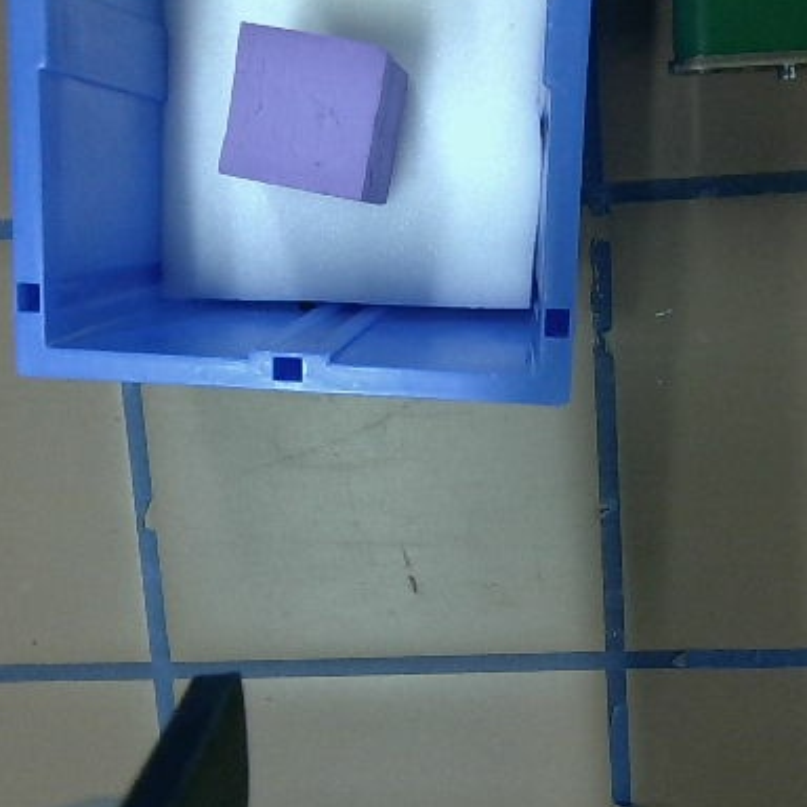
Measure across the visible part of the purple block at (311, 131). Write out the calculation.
Actual size ≈ 5.9 cm
Endpoints: (302, 189), (327, 36)
Size in the image = sqrt((327 - 302)^2 + (189 - 36)^2) = 155 px
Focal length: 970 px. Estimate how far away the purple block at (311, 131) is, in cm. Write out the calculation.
Depth = focal length * actual size / size in the image = 970 * 5.9 / 155 = 36.9 cm
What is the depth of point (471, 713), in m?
0.51
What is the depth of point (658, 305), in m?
0.47
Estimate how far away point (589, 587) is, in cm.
49.5
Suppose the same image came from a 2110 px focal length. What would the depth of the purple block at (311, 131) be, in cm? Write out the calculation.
Depth = focal length * actual size / size in the image = 2110 * 5.9 / 155 = 80.3 cm
